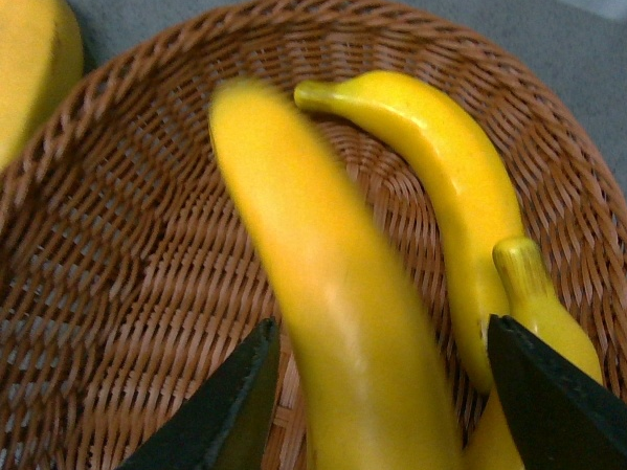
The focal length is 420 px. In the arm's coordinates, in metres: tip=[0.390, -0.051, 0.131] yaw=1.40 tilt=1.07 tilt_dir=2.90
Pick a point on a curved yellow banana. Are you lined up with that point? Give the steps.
Curved yellow banana: pixel (378, 393)
Where the gripper would land, going straight down: (353, 347)
Offset right in the image ≈ 0.007 m
Offset up in the image ≈ -0.012 m
Image right, in the arm's axes = (cos(yaw), sin(yaw)) = (cos(1.40), sin(1.40)) = (0.170, 0.985)
Image up, in the arm's axes = (-sin(yaw), cos(yaw)) = (-0.985, 0.170)
Move = offset right · image right + offset up · image up = 0.007 · (0.170, 0.985) + (-0.012) · (-0.985, 0.170) = (0.013, 0.005) m
Target = tip + move = (0.390, -0.051) + (0.013, 0.005) = (0.403, -0.046) m
Distance to move = √(0.013² + 0.005²) = 0.014 m
Lined up (within 0.02 m)? 0.014 < 0.02, so yes
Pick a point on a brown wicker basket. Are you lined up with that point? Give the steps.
Brown wicker basket: pixel (133, 285)
Where the gripper would land, going straight down: (353, 347)
Offset right in the image ≈ -0.090 m
Offset up in the image ≈ 0.045 m
Image right, in the arm's axes = (cos(yaw), sin(yaw)) = (cos(1.40), sin(1.40)) = (0.170, 0.985)
Image up, in the arm's axes = (-sin(yaw), cos(yaw)) = (-0.985, 0.170)
Move = offset right · image right + offset up · image up = -0.090 · (0.170, 0.985) + 0.045 · (-0.985, 0.170) = (-0.060, -0.081) m
Target = tip + move = (0.390, -0.051) + (-0.060, -0.081) = (0.330, -0.132) m
Distance to move = √((-0.060)² + (-0.081)²) = 0.101 m
Lined up (within 0.02 m)? 0.101 ≥ 0.02, so no
